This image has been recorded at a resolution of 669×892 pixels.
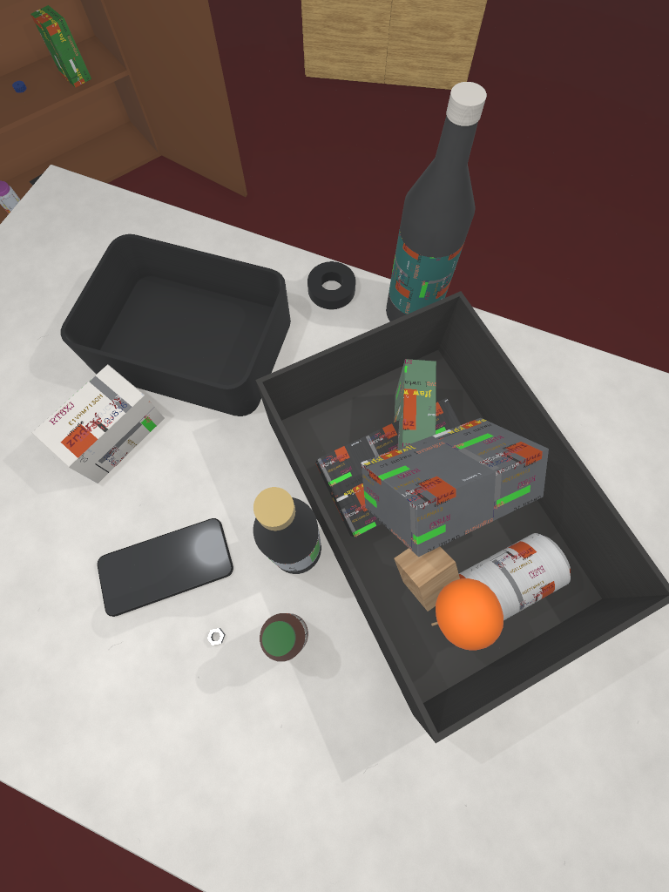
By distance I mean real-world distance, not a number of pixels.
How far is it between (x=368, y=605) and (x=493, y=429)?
226mm

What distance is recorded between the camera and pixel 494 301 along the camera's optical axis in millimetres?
1669

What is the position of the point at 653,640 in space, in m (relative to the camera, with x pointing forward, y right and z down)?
(0.532, 0.361, 0.220)

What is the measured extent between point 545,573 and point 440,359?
30.8 cm

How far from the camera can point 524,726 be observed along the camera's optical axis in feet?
1.650

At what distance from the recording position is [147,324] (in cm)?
66.8

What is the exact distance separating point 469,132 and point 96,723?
69.0 cm

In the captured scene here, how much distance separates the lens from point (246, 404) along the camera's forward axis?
59.8 centimetres

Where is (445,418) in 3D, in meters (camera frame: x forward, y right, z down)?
(0.564, 0.133, -0.033)

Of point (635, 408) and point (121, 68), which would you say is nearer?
point (635, 408)

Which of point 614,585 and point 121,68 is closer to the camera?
point 614,585

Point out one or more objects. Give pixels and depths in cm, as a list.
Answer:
- bottle (283,636): 43.4 cm
- block (427,574): 46.6 cm

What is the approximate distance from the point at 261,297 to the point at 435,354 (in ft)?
0.843

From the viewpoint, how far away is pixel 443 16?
5.900ft

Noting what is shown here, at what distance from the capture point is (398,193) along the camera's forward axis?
72.37 inches

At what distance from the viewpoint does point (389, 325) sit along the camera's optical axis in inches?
20.94

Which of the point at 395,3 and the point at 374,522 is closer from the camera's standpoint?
the point at 374,522

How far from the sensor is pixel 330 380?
1.907 feet
